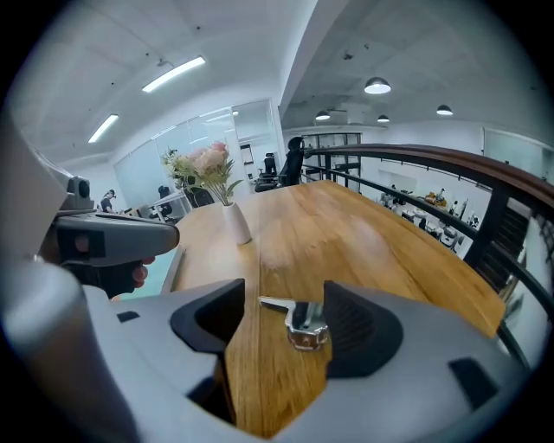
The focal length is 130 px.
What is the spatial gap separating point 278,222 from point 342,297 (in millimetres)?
391

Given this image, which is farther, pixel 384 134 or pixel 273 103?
pixel 384 134

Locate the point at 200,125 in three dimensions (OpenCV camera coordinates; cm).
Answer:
(-192.3, -224.3, 245.2)

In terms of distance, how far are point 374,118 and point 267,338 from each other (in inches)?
255.34

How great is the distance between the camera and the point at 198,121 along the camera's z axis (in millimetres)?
2395

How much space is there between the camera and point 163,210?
104.98 inches

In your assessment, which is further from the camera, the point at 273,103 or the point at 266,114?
the point at 266,114

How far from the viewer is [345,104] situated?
11.511 feet

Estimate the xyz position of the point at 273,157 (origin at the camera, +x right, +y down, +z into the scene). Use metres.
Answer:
(-0.189, -1.871, 3.715)

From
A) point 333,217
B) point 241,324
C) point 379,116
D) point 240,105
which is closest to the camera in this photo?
point 241,324

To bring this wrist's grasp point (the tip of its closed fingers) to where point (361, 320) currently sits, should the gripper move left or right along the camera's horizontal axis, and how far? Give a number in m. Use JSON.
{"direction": "right", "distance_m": 0.048}

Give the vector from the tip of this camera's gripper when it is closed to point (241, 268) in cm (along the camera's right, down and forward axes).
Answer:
(-8.6, 6.6, 18.6)

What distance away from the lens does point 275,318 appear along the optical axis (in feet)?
0.59

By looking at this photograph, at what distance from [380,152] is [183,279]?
3.026 feet

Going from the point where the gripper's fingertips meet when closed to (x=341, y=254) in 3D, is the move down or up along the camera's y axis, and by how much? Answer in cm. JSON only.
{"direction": "down", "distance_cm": 2.9}

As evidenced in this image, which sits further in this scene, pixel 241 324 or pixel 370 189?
pixel 370 189

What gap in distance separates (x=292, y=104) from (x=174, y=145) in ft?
13.85

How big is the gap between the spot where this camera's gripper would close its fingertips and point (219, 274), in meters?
0.24

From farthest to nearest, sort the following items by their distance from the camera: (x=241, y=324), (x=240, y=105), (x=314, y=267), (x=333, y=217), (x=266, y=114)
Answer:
(x=266, y=114) > (x=240, y=105) > (x=333, y=217) > (x=314, y=267) > (x=241, y=324)

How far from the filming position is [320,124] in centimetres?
445.1

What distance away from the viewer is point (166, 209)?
8.994ft

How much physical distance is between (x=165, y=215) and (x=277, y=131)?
3650 mm

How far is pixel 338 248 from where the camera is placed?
29.4 cm

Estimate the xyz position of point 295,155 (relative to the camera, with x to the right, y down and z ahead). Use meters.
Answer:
(0.195, -0.808, 1.551)

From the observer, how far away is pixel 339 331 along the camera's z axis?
2.47 inches

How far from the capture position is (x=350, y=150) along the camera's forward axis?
761 millimetres

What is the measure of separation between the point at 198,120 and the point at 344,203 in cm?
371.5
